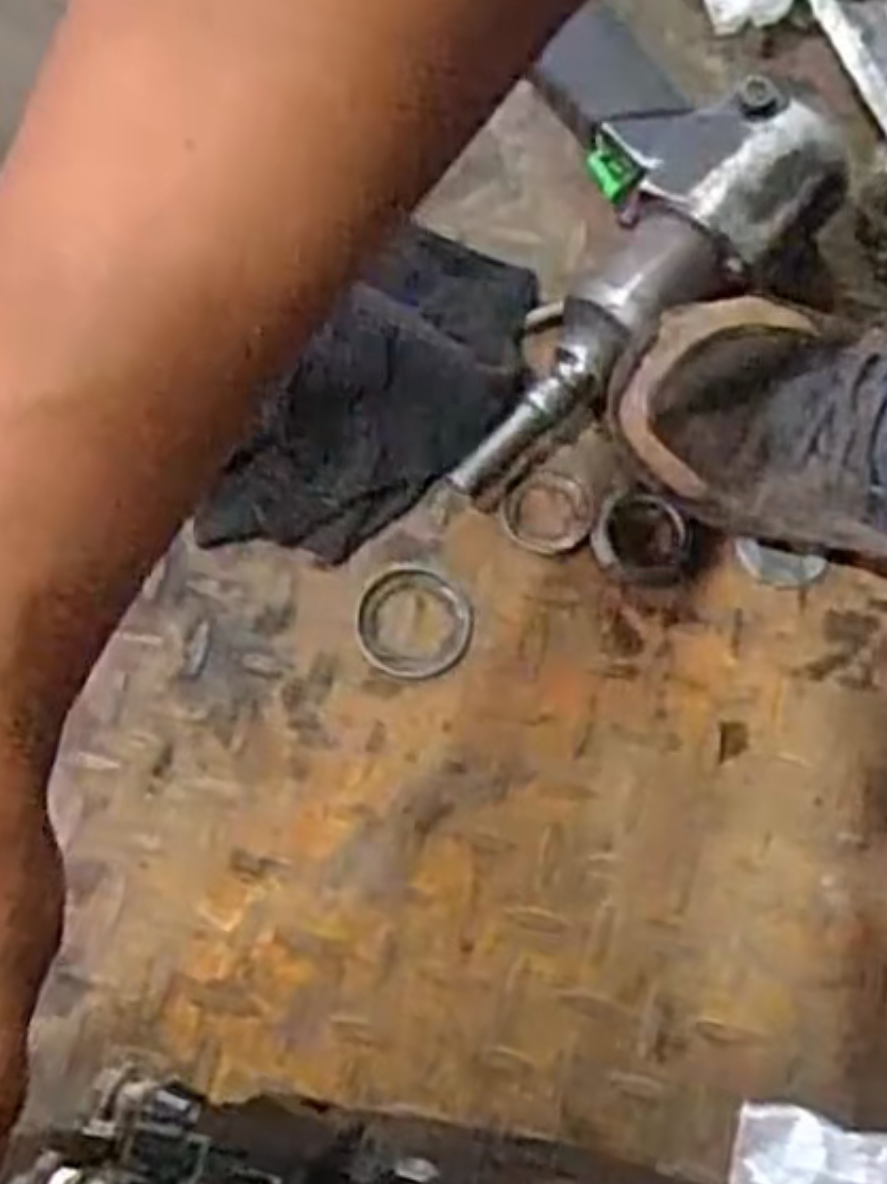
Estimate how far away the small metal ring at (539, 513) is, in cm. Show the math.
Edge pixels: (497, 513), (595, 513)
Actual size ≈ 4.8 cm
Size in the image = 595 - 497 = 98 px
Focal length ≈ 1340 px
Distance from the camera = focal length * actual size / size in the image = 1340 * 4.8 / 98 = 65.6 cm
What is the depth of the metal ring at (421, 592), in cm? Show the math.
Edge pixels: (414, 561), (414, 683)
Actual size ≈ 5.7 cm
Size in the image = 683 - 561 = 122 px
Distance from the camera = focal length * actual size / size in the image = 1340 * 5.7 / 122 = 62.6 cm
